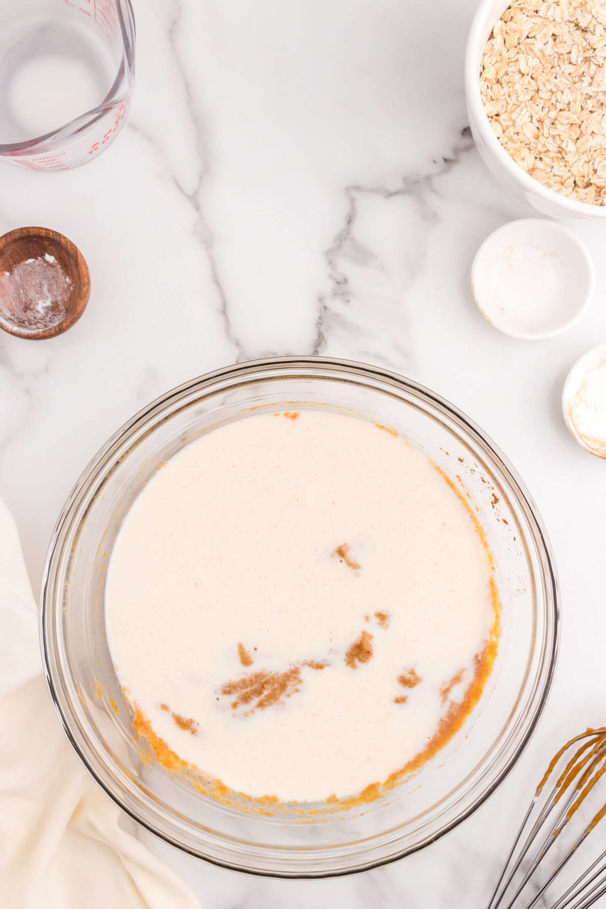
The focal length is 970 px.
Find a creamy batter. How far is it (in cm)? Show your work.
Pixel: (302, 605)
Endpoints: (144, 488), (460, 722)
Span in the image = √((460 − 144)² + (722 − 488)²) = 393 px
Physical span ≈ 19.8 cm
Distance = focal length × physical span ÷ span in the image = 970 × 19.8 ÷ 393 = 48.9 cm
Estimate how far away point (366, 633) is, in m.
0.484
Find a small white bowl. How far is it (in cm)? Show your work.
Pixel: (533, 278)
Endpoints: (471, 277), (593, 279)
Span in the image = √((593 − 471)² + (279 − 277)²) = 122 px
Physical span ≈ 6.3 cm
Distance = focal length × physical span ÷ span in the image = 970 × 6.3 ÷ 122 = 50.1 cm
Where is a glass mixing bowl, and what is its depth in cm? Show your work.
Pixel: (113, 713)
Endpoints: (45, 572), (550, 681)
Span in the image = √((550 − 45)² + (681 − 572)²) = 517 px
Physical span ≈ 26.7 cm
Distance = focal length × physical span ÷ span in the image = 970 × 26.7 ÷ 517 = 50.1 cm
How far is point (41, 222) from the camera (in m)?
0.508
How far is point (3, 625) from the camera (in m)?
0.477
